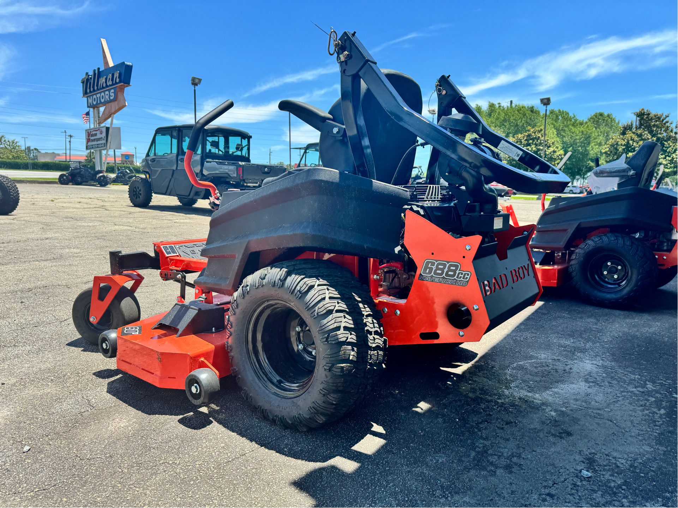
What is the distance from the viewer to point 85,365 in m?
3.60

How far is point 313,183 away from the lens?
2576 mm

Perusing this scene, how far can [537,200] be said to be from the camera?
35344 millimetres

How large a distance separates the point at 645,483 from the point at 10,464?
3.13m

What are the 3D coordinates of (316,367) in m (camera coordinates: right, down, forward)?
(-0.12, 0.61, 2.50)

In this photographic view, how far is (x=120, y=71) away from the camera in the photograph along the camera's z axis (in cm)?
3133

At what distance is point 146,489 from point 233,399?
0.94 m

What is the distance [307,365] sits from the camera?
3025 mm

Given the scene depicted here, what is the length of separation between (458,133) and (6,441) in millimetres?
3336

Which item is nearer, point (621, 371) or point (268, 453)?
point (268, 453)

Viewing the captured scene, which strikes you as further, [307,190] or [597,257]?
[597,257]

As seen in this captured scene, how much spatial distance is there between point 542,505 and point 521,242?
1.88m

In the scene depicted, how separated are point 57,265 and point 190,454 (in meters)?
5.91

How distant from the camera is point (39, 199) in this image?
55.8 feet

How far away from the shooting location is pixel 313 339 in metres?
2.88

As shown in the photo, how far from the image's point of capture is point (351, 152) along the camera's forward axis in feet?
9.99

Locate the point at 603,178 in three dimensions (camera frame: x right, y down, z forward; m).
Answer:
(3.81, -1.09, 6.75)

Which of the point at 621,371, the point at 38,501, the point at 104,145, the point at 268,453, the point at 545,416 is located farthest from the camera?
the point at 104,145

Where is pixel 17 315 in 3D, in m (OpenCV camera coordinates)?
(-3.28, 0.63, 4.77)

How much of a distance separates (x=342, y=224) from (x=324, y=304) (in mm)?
454

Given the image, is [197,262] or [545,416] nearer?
[545,416]

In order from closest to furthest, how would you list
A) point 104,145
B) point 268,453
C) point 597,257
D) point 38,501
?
point 38,501 → point 268,453 → point 597,257 → point 104,145

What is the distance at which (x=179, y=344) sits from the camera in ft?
9.84
